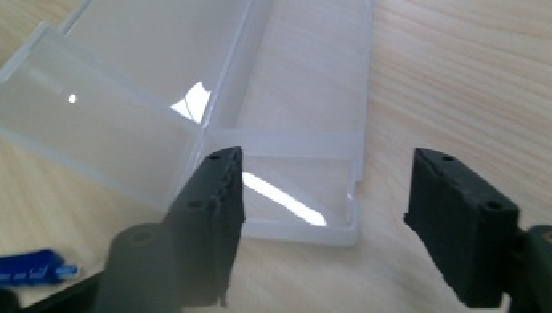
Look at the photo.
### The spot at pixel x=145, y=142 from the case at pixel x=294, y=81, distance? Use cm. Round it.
9 centimeters

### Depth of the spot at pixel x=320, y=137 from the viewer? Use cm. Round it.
17 centimeters

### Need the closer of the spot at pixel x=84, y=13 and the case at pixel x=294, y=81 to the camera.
the spot at pixel x=84, y=13

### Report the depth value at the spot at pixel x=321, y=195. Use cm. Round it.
15 centimeters

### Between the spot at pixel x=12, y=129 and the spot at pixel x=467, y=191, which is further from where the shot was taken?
the spot at pixel x=12, y=129

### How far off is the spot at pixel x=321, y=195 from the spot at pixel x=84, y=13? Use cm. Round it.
13 centimeters

